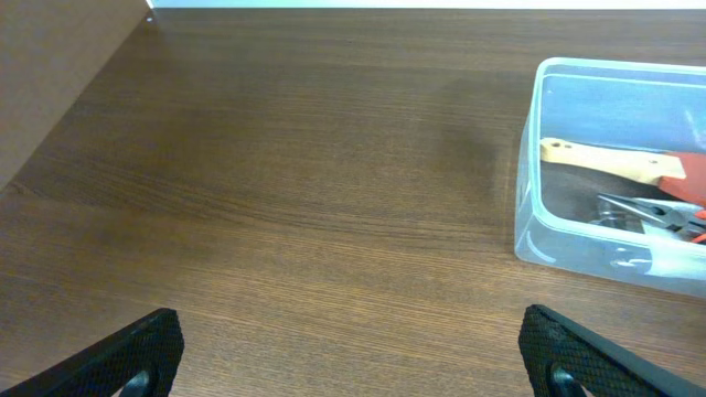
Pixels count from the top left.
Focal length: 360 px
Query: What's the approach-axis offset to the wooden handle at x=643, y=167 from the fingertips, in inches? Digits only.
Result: 10.2
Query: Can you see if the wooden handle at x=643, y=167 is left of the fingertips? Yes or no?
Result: No
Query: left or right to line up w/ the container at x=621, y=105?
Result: right
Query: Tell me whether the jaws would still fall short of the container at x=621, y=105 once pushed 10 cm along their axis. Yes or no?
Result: Yes
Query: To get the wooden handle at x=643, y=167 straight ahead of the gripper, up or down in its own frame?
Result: down
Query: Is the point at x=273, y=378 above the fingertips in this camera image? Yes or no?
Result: No
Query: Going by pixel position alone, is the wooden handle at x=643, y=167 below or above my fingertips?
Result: Above
